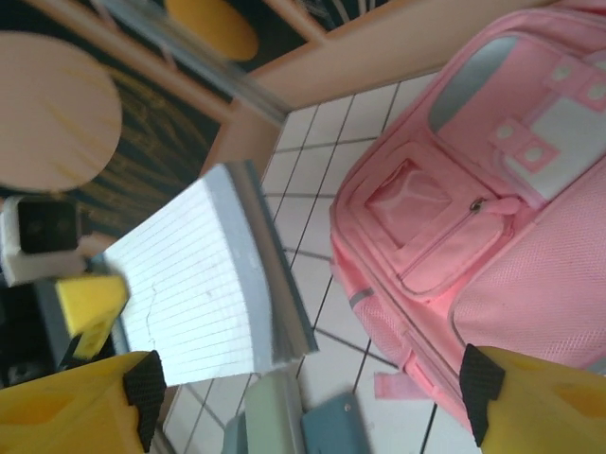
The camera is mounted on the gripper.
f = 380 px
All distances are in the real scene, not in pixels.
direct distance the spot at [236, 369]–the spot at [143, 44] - 720 mm
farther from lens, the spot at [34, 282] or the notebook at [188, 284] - the spot at [34, 282]
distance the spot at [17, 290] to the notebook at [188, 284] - 143 mm
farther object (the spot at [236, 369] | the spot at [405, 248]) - the spot at [405, 248]
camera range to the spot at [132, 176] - 702 mm
